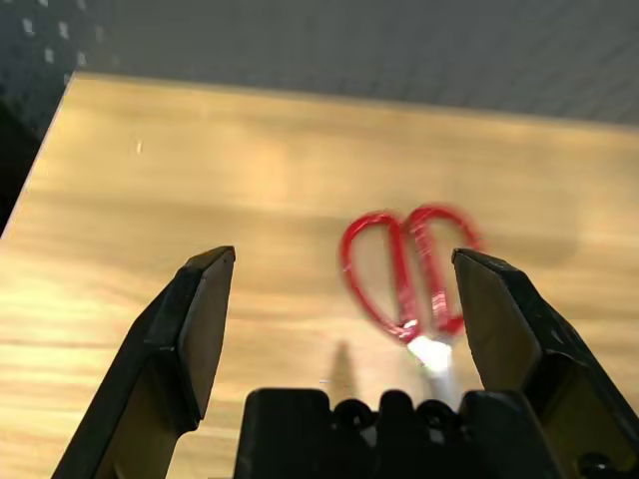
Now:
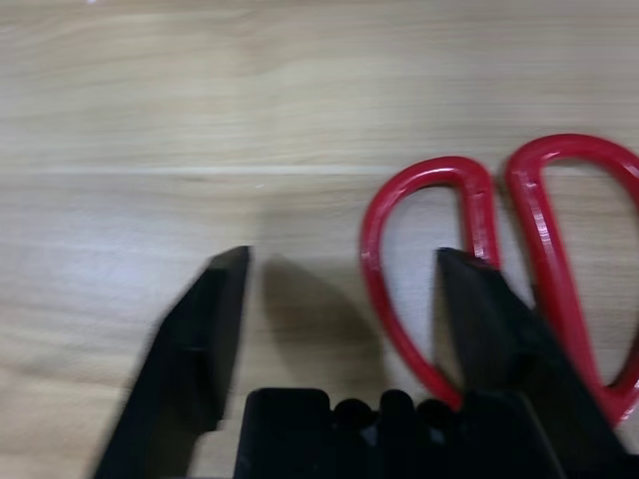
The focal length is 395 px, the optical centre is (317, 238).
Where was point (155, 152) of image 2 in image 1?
[224, 210]
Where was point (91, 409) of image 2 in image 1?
hidden
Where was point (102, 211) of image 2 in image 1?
[190, 239]
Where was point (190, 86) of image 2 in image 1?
[246, 178]
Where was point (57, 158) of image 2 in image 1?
[163, 208]
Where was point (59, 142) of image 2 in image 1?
[165, 199]
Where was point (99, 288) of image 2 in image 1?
hidden
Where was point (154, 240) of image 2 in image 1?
hidden
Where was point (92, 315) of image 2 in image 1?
hidden
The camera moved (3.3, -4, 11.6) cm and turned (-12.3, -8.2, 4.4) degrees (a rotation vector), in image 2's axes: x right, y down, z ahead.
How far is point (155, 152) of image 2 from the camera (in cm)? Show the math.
Match in image 1: (224, 210)
Lens distortion: small
Without the rotation = (224, 210) rotated by (12.3, 8.2, -4.4) degrees = (275, 129)
Disparity in x = 275 - 155 = 120 px
Pixels from centre = 275 - 317 = -42 px
Depth = (focal length * move right - pixels from centre * move ahead) / disparity = (395 * 3.3 - (-42) * 11.6) / 120 = (1303.5 - (-487.2)) / 120 = 1790.7 / 120 = 14.9 cm
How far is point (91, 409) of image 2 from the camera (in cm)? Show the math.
Match in image 1: hidden, so can't triangulate
Depth ~ 13.4 cm
